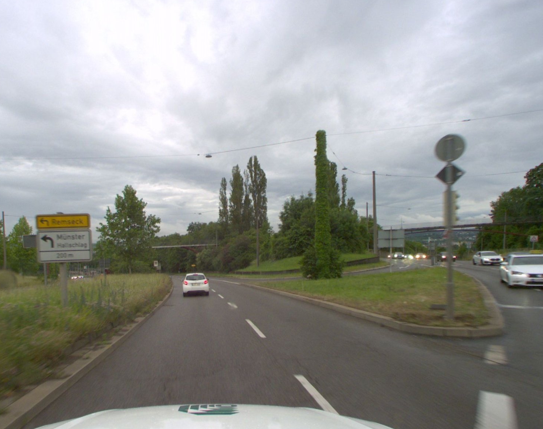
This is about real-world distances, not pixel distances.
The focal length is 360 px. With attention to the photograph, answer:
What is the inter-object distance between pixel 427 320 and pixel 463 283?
10189 millimetres

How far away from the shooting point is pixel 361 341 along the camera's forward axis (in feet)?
24.8

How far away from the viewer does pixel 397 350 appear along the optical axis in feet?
22.5

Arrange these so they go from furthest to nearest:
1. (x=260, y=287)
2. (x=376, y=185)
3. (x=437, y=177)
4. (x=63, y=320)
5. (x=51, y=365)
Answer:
(x=376, y=185), (x=260, y=287), (x=437, y=177), (x=63, y=320), (x=51, y=365)

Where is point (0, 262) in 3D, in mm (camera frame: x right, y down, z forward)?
(-40271, 6566, 46508)

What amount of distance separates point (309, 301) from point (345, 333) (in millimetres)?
7363

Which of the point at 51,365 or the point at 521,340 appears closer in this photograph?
the point at 51,365

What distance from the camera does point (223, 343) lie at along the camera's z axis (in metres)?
7.38

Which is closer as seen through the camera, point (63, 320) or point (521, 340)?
point (63, 320)

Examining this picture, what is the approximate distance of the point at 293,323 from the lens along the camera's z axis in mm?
9940

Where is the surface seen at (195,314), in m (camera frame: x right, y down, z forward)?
(-2.79, 3.55, 12.39)

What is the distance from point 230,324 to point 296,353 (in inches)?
145

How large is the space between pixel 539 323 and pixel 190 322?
8.60m

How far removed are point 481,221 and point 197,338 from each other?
95.5 metres

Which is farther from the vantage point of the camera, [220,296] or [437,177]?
[220,296]

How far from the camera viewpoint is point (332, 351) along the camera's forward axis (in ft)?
22.3

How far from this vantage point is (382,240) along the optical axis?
109 feet

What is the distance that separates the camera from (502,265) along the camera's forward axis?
2043 centimetres

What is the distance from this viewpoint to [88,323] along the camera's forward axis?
6.77 m

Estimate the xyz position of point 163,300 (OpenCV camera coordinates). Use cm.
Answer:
(-553, 427, 1722)

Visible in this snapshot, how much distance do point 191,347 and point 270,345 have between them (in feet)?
5.23

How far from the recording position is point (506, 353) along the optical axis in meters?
6.53

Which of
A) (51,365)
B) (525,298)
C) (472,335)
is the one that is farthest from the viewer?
(525,298)
